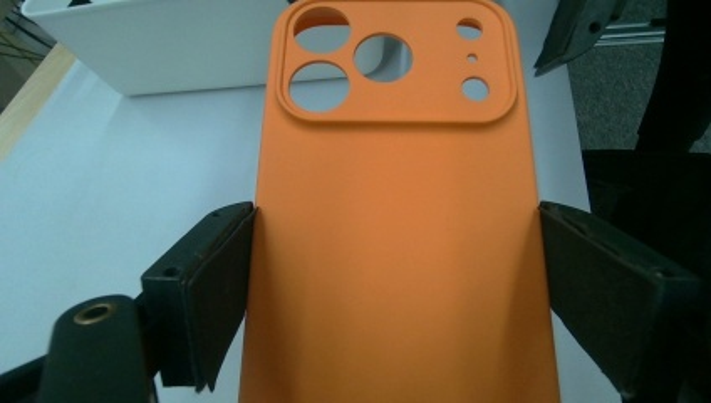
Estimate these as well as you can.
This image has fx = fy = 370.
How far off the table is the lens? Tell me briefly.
It's 21 centimeters up.
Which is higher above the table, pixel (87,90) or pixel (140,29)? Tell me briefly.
Pixel (140,29) is higher.
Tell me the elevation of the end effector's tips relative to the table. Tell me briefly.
I'd estimate 11 centimeters.
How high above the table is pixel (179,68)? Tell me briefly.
Its height is 3 centimeters.
